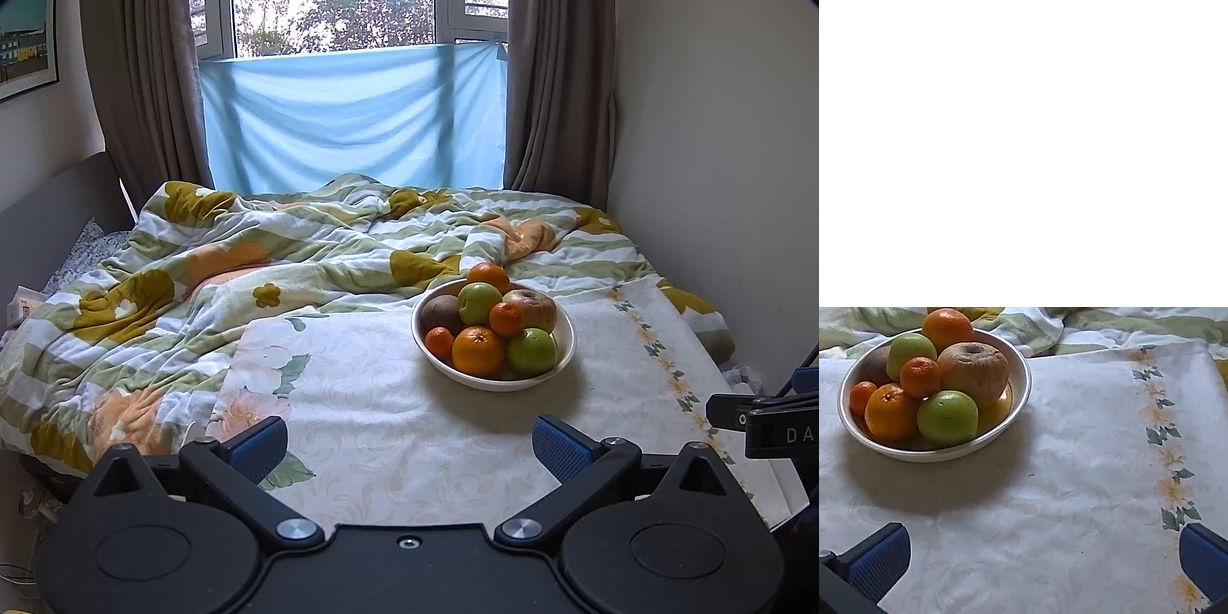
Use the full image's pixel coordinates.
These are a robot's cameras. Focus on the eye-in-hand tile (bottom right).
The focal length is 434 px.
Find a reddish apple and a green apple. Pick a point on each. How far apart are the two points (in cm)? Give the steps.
Reddish apple: pixel (973, 372), depth ≈ 39.2 cm
Green apple: pixel (947, 415), depth ≈ 36.3 cm
Offset across the image ≈ 4.4 cm
Depth offset = 39.2 − 36.3 = 2.9 cm
Distance = √(offset across the image² + depth offset²) = √(4.4² + 2.9²) = 5.3 cm
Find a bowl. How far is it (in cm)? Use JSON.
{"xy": [1021, 394], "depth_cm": 42.1}
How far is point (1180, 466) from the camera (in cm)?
40.1
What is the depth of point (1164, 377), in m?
0.495
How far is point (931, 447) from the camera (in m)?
0.383
